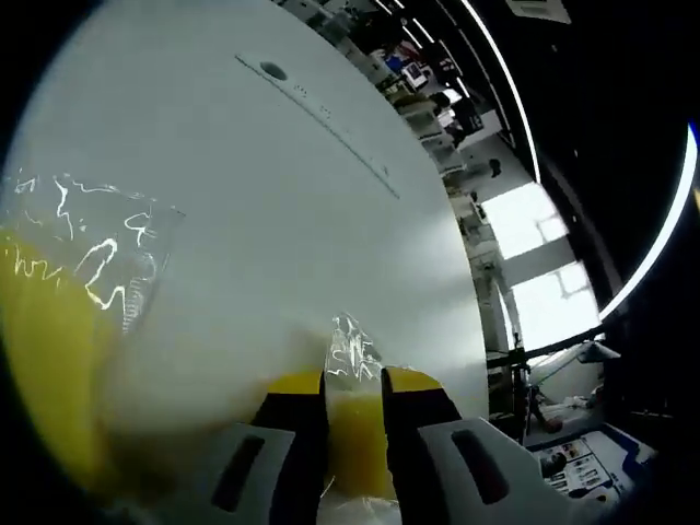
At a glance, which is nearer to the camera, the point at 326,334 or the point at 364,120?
the point at 326,334

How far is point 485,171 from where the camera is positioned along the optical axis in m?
2.837

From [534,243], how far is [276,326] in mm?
5453

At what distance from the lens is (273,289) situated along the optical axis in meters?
0.122

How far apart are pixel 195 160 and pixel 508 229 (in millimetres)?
5601

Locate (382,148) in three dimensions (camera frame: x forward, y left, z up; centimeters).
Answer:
(36.9, -4.9, 19.9)

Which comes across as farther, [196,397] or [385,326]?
[385,326]

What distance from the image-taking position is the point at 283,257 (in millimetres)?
135

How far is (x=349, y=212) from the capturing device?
209mm

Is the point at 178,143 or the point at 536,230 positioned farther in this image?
the point at 536,230

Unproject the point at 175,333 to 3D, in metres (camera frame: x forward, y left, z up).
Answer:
(0.072, 0.074, -0.029)

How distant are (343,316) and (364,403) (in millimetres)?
61

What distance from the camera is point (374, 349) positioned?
17.0 cm

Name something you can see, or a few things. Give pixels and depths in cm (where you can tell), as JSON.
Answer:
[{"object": "yellow silicone block", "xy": [357, 436]}, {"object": "white table", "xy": [284, 208], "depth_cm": 14.8}]

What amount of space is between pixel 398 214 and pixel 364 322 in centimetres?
18.1

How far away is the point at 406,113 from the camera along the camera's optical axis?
1.980 metres

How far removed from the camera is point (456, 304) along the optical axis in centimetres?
40.1

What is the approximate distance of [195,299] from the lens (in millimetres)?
85
